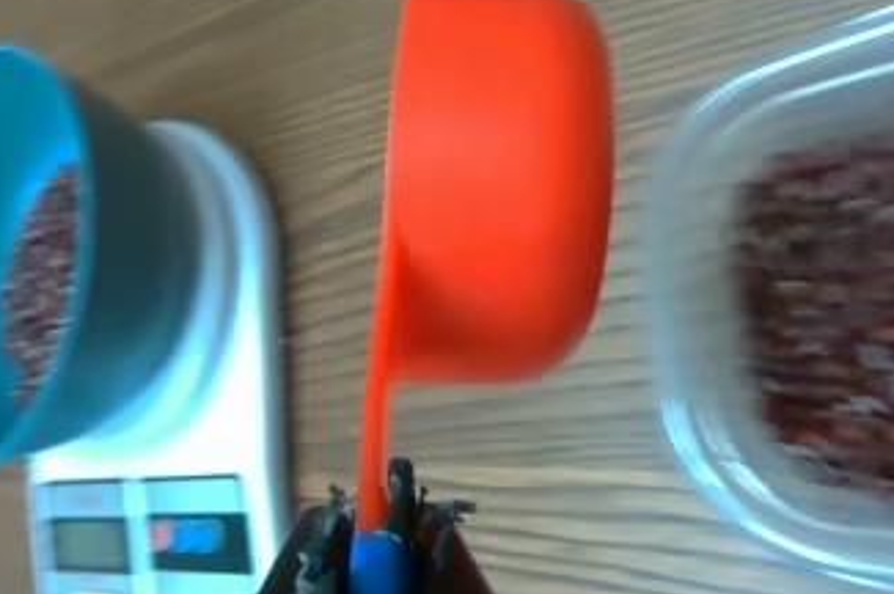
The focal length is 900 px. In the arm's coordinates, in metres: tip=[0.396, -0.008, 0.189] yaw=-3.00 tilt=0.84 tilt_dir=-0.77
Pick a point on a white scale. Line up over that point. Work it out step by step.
White scale: at (155, 496)
Where the gripper would land: (723, 483)
Offset right in the image: about -0.253 m
Offset up in the image: about -0.022 m
Image right, in the arm's axes = (cos(yaw), sin(yaw)) = (cos(-3.00), sin(-3.00)) = (-0.990, -0.141)
Image up, in the arm's axes = (-sin(yaw), cos(yaw)) = (0.141, -0.990)
Move = offset right * image right + offset up * image up = -0.253 * (-0.990, -0.141) + (-0.022) * (0.141, -0.990) = (0.247, 0.057) m
New position = tip + move = (0.396, -0.008) + (0.247, 0.057) = (0.643, 0.049) m
Distance to move = sqrt(0.247^2 + 0.057^2) = 0.253 m
Lined up already (within 0.02 m)? 0.253 >= 0.02, so no
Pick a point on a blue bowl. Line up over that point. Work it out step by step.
Blue bowl: at (9, 122)
Where the gripper would land: (723, 483)
Offset right in the image: about -0.302 m
Offset up in the image: about 0.139 m
Image right, in the arm's axes = (cos(yaw), sin(yaw)) = (cos(-3.00), sin(-3.00)) = (-0.990, -0.141)
Image up, in the arm's axes = (-sin(yaw), cos(yaw)) = (0.141, -0.990)
Move = offset right * image right + offset up * image up = -0.302 * (-0.990, -0.141) + 0.139 * (0.141, -0.990) = (0.319, -0.095) m
New position = tip + move = (0.396, -0.008) + (0.319, -0.095) = (0.715, -0.103) m
Distance to move = sqrt(0.319^2 + (-0.095)^2) = 0.333 m
Lined up already (within 0.02 m)? 0.333 >= 0.02, so no
